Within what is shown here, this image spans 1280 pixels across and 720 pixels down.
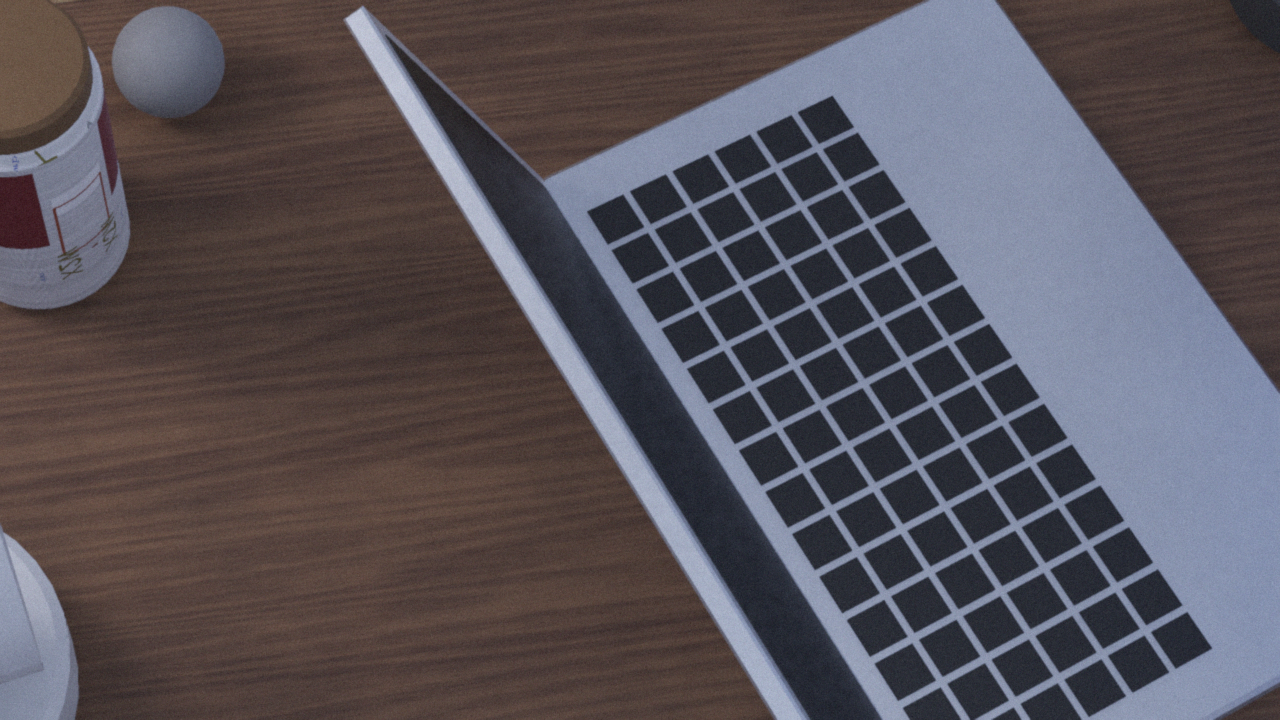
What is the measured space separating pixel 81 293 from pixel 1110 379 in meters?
0.388

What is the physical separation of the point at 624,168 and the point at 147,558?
0.237 m

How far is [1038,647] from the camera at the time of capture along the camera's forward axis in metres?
1.051

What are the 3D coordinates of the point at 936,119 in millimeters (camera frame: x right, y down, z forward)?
(117, -95, 1147)

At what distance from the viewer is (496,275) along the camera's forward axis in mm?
1117

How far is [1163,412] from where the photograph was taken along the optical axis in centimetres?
109.6

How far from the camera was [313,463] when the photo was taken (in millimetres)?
1078

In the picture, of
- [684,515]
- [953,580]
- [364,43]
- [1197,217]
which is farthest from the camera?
[1197,217]

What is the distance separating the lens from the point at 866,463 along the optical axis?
1.078m

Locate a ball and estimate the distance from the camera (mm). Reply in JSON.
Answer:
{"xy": [168, 62], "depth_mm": 1104}

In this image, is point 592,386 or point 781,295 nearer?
point 592,386

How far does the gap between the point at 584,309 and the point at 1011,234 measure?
22.0cm

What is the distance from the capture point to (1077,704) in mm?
1043

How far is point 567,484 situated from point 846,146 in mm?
177

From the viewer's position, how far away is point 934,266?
1.117 meters

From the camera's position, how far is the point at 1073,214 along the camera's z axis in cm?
113.2

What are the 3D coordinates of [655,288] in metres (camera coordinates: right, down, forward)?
(0.006, -0.027, 1.105)

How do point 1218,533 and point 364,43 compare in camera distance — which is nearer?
point 364,43
